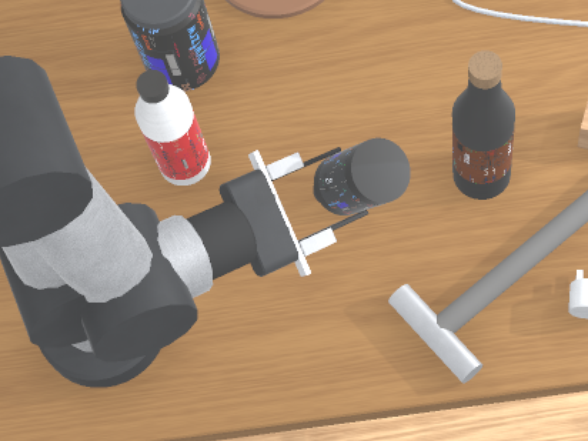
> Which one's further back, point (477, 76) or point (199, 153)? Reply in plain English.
That would be point (199, 153).
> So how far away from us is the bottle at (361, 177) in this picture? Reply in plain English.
Roughly 130cm from the viewpoint.
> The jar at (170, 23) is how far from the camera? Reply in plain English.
About 139cm.
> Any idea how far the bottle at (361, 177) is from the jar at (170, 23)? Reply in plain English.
That's roughly 26cm.
